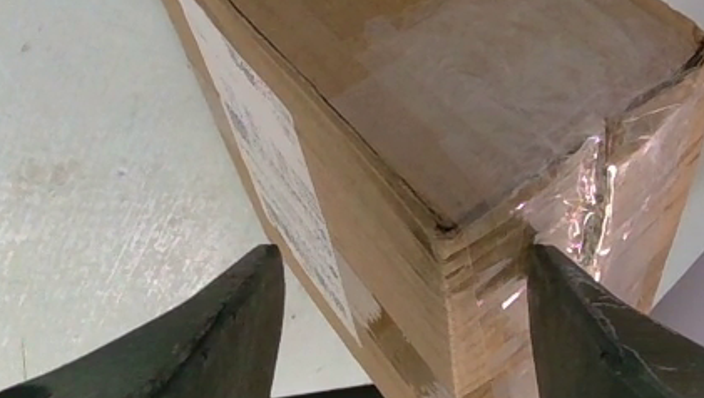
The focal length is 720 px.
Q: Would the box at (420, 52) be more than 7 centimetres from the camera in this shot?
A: Yes
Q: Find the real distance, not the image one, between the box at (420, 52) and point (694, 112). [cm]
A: 6.3 centimetres
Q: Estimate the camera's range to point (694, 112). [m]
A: 0.153 metres
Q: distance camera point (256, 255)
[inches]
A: 5.5 inches
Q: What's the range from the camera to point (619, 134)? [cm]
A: 13.9 centimetres
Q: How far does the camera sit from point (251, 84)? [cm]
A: 18.6 centimetres
